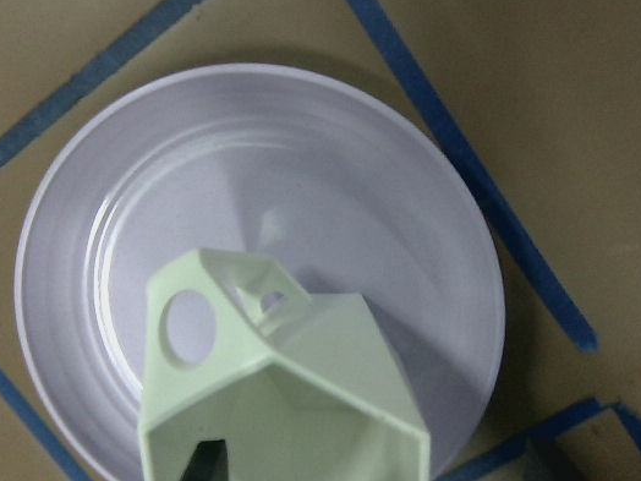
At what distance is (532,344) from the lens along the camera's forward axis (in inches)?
9.43

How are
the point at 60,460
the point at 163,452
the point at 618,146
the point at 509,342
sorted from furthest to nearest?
the point at 60,460 > the point at 509,342 > the point at 618,146 > the point at 163,452

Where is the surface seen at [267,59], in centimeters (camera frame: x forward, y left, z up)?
(22.9, 2.1, 7.3)

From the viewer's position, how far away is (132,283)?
0.252 meters

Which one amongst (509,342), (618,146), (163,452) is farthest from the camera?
(509,342)

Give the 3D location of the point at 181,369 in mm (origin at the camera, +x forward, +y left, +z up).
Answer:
(180, 44, -41)

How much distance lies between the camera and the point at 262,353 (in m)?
0.167

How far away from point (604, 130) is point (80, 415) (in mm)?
253

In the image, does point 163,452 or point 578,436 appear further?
point 578,436

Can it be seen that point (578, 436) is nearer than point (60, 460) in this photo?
Yes

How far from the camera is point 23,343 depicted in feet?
0.798

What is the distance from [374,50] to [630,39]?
97 mm

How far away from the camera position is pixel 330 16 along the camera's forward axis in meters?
0.223

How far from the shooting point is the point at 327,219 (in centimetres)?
23.7

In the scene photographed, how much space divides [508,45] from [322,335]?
0.132m

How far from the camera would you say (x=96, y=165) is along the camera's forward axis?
0.237m

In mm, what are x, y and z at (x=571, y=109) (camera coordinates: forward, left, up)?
(219, -98, 51)

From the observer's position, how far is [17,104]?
0.808 ft

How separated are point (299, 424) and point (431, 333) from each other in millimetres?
68

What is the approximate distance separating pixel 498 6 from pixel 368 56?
0.172 feet

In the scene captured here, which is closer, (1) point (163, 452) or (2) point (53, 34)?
(1) point (163, 452)

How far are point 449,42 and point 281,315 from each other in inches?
4.94

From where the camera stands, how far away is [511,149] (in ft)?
0.737
